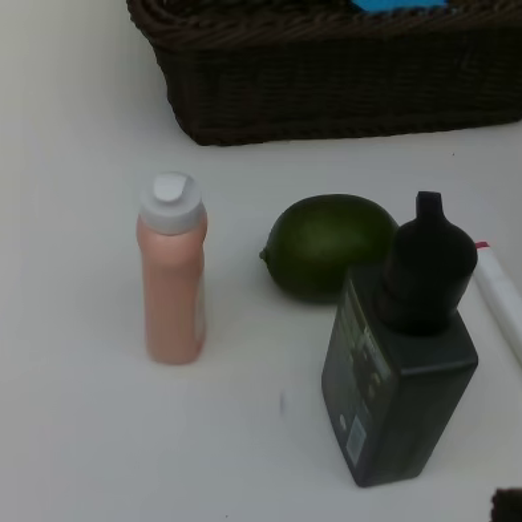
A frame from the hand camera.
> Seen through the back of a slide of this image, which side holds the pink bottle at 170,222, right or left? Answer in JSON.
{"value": "right"}
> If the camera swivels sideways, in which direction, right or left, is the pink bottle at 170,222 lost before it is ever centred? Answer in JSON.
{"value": "right"}
